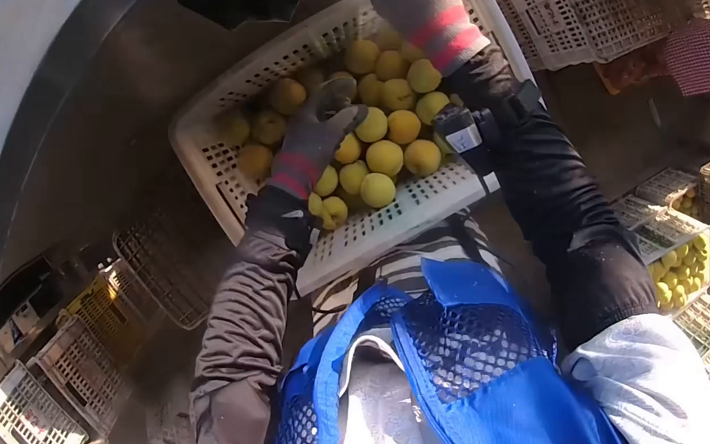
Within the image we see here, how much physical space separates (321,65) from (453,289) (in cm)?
56.8

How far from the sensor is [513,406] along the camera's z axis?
0.169 meters

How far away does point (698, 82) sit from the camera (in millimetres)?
560

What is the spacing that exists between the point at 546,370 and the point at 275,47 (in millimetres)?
507

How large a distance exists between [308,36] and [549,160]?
1.275 ft

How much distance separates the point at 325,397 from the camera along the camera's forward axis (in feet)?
0.724

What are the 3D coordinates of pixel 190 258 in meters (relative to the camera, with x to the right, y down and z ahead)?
(-0.461, 0.095, 0.881)

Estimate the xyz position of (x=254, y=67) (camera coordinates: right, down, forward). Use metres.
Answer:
(-0.162, -0.237, 0.485)

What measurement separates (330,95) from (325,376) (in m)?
0.333

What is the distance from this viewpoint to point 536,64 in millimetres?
956

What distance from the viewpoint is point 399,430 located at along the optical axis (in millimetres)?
198

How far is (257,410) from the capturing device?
0.277 m

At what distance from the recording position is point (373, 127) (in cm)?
64.4

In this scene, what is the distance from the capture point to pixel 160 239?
34.66 inches

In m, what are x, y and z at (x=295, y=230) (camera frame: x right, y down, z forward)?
(-0.067, 0.010, 0.388)

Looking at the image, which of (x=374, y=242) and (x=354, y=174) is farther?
(x=354, y=174)

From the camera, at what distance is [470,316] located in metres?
0.234

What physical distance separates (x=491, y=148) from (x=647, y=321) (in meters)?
0.200

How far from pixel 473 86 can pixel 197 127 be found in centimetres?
46.6
